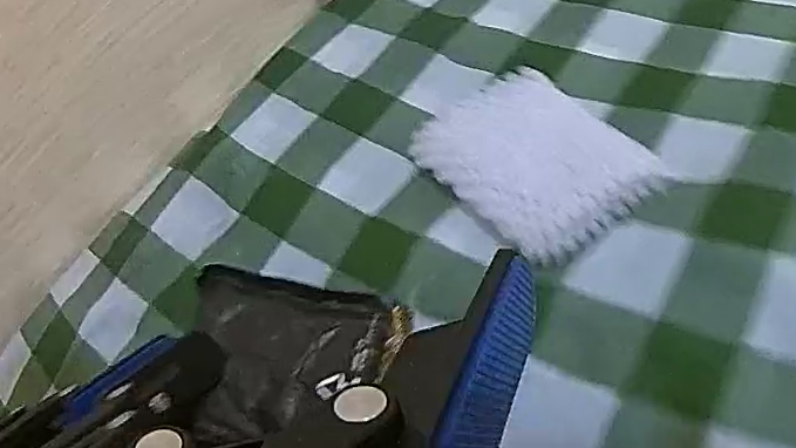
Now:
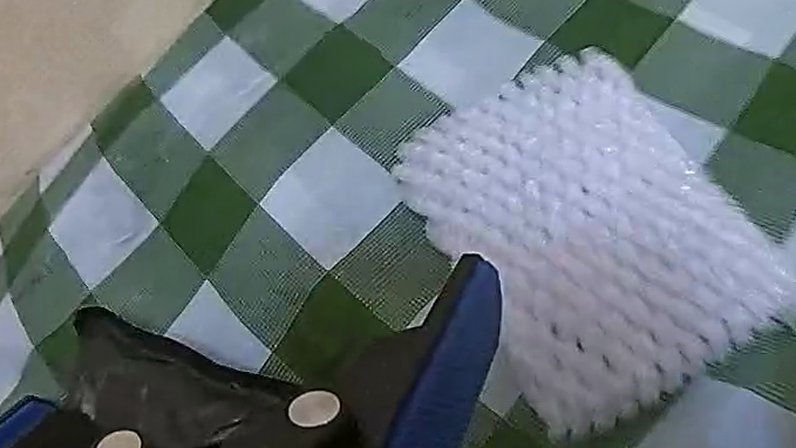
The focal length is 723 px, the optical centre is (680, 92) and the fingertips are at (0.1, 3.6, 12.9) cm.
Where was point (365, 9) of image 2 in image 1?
[370, 68]
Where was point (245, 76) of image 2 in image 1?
[292, 116]
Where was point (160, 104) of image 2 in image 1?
[230, 139]
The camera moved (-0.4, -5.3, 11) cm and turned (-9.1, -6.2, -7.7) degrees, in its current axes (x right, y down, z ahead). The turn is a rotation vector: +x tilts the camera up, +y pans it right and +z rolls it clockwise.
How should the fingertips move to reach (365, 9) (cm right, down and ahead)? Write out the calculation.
Same point in image 1: (370, 68)
Lens distortion: large, but it has little effect on this depth
Without the rotation = (370, 68) rotated by (9.1, 6.2, 7.7) degrees = (467, -81)
Disparity in x = 467 - 365 = 102 px
Pixels from centre = 467 - 680 = -213 px
Depth = (focal length * move right - pixels from centre * move ahead) / disparity = (723 * (-0.4) - (-213) * 11) / 102 = (-289.2 - (-2343)) / 102 = 2053.8 / 102 = 20.1 cm
Right of the camera ≈ -9.4 cm
Down from the camera ≈ -2.5 cm
From the fingertips = (right, down, depth) - fingertips = (-9.4, -2.5, 20.1) - (0.1, 3.6, 12.9) = (-9.5, -6.1, 7.2) cm
Between the fingers? no
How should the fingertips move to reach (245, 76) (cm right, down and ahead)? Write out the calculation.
Same point in image 1: (292, 116)
Lens distortion: large, but it has little effect on this depth
Without the rotation = (292, 116) rotated by (9.1, 6.2, 7.7) degrees = (391, -43)
Disparity in x = 391 - 245 = 146 px
Pixels from centre = 391 - 680 = -289 px
Depth = (focal length * move right - pixels from centre * move ahead) / disparity = (723 * (-0.4) - (-289) * 11) / 146 = (-289.2 - (-3179)) / 146 = 2889.8 / 146 = 19.8 cm
Right of the camera ≈ -13.7 cm
Down from the camera ≈ -0.5 cm
From the fingertips = (right, down, depth) - fingertips = (-13.7, -0.5, 19.8) - (0.1, 3.6, 12.9) = (-13.8, -4.1, 6.9) cm
Between the fingers? no
